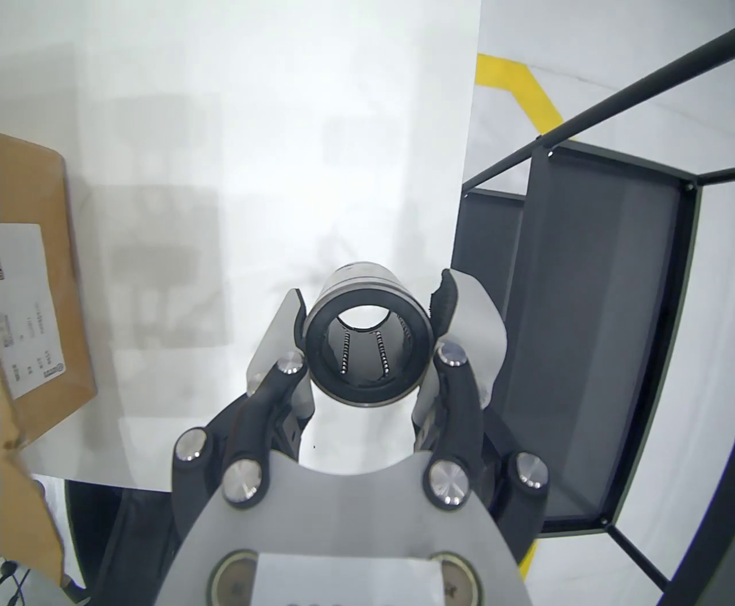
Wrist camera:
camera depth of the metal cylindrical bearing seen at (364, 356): 12.9 cm
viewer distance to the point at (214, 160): 24.3 cm
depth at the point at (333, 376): 10.5 cm
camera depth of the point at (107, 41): 21.9 cm
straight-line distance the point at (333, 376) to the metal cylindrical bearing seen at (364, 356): 2.8 cm
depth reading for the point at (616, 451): 56.2 cm
